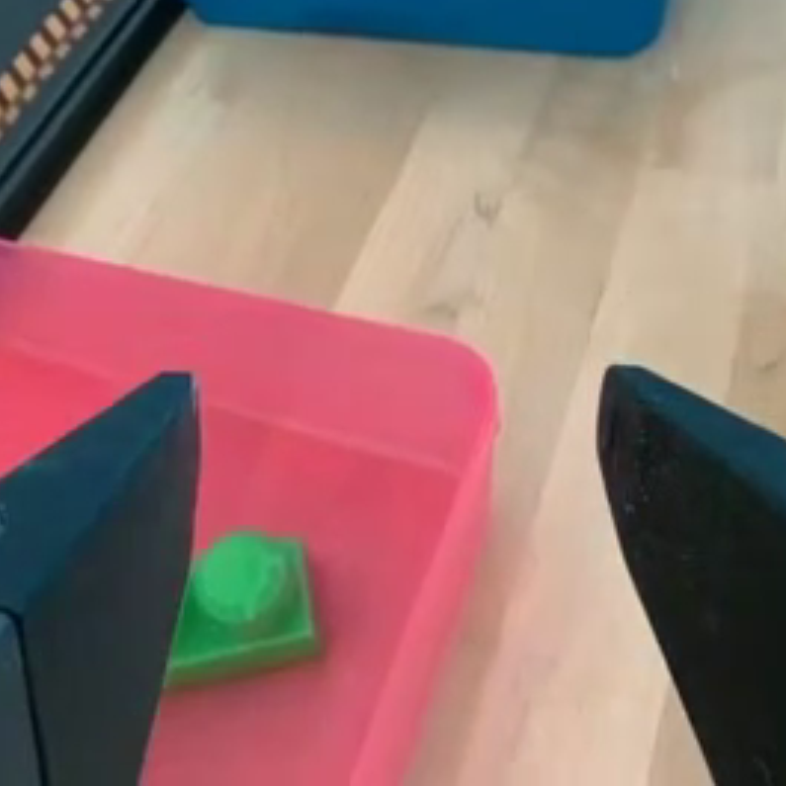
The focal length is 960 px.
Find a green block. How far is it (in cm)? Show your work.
Position in the image: (247, 618)
Endpoints: (222, 540), (245, 672)
Size in the image = sqrt((245 - 222)**2 + (672 - 540)**2) = 134 px
True size ~ 4.0 cm
Distance = focal length * true size / size in the image = 960 * 4.0 / 134 = 28.7 cm
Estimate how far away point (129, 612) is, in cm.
8.2
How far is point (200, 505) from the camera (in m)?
0.331
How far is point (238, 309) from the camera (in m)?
0.301
